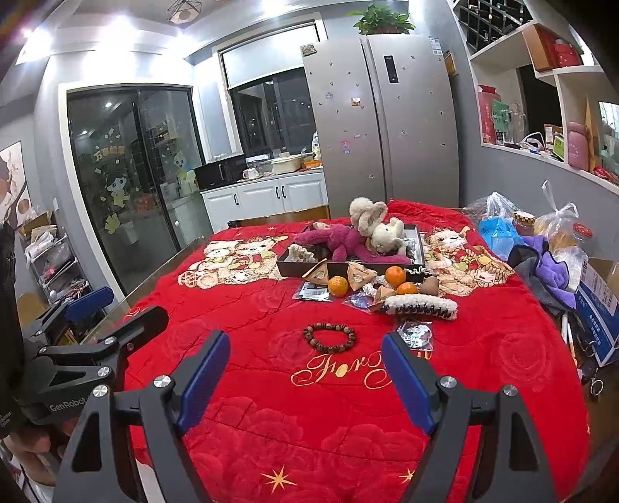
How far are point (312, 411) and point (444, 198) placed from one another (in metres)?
1.512

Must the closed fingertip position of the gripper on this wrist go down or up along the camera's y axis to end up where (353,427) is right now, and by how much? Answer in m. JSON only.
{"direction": "down", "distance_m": 0.144}

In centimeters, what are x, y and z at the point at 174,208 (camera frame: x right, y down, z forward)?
(-130.2, -58.9, 207.1)

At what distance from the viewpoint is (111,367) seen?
0.080 metres

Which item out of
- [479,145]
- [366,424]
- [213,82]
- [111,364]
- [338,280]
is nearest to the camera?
[111,364]

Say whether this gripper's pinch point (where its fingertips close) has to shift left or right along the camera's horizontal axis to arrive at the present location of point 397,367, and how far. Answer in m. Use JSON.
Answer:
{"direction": "right", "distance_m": 0.040}

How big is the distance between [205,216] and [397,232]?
238.3 cm

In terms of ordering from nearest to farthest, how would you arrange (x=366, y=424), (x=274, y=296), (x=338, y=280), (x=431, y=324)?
(x=366, y=424) < (x=431, y=324) < (x=338, y=280) < (x=274, y=296)

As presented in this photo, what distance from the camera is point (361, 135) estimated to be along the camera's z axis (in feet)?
4.119

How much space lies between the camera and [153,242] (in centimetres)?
179.9

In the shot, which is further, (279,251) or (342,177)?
(342,177)

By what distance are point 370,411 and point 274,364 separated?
6.03 inches

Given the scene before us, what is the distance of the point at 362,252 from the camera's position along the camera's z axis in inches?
19.83

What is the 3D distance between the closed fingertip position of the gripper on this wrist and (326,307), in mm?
291

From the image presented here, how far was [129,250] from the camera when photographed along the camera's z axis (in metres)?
1.546

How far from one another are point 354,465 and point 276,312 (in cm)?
30.1

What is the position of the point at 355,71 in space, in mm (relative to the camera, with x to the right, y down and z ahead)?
(300, -1166, 1034)

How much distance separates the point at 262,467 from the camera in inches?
7.41

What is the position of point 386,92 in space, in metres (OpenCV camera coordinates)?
(0.479, -1.029, 1.061)

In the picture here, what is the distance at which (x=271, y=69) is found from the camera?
5.737 feet

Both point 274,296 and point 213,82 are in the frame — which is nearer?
point 274,296

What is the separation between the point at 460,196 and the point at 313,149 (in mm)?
1269

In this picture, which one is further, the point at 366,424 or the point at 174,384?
the point at 366,424

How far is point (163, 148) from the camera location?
5.835ft

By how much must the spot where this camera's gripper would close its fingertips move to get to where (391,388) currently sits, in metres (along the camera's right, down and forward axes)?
(0.105, 0.113, 0.122)

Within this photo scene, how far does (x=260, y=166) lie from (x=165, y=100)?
4.268 feet

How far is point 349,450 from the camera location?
0.195 metres
